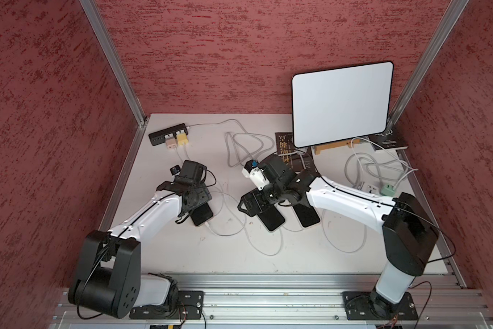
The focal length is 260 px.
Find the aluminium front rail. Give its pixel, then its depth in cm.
(238, 299), 76.4 cm
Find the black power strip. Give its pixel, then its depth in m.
(158, 137), 1.118 m
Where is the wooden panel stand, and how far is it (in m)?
(349, 143), 1.077 m
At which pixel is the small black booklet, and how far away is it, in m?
(391, 139), 1.151 m
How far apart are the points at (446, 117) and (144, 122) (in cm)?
124.4
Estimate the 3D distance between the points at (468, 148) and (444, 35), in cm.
40.9
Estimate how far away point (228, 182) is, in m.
1.020
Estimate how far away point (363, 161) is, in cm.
109.2
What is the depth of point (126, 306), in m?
0.435
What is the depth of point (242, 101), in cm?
119.2
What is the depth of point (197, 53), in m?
1.009
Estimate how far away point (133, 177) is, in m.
1.039
